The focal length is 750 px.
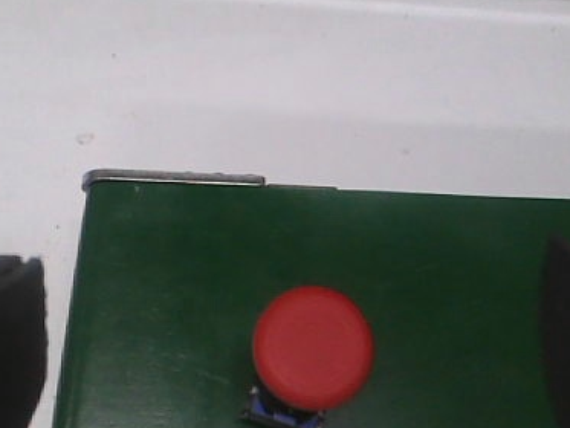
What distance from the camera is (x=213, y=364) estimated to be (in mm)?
308

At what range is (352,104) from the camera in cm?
43.5

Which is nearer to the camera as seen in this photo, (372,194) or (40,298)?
(40,298)

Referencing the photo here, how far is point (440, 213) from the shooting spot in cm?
34.0

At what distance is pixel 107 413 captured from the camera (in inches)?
11.74

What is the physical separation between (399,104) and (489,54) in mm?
72

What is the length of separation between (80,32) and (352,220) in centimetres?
21.0

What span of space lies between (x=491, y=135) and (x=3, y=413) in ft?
1.24

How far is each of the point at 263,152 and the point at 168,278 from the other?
121 mm

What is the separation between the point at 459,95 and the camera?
0.45 metres

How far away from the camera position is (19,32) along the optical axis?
16.95 inches

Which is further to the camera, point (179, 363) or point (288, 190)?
point (288, 190)

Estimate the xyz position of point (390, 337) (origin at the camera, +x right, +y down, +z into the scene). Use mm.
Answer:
(44, 50, 319)

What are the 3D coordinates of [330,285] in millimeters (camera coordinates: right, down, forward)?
(19, 30, 324)

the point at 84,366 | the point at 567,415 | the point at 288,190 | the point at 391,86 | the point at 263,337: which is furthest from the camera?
the point at 391,86

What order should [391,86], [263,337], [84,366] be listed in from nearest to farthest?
[263,337], [84,366], [391,86]

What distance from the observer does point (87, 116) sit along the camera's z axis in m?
0.41

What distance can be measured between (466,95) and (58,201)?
9.47 inches

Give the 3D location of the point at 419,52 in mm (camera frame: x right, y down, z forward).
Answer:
(83, -99, 454)

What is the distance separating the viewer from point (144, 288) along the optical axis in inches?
12.46

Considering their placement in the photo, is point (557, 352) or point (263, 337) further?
point (263, 337)

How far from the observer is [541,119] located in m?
0.45

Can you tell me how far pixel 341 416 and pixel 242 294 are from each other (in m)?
0.06
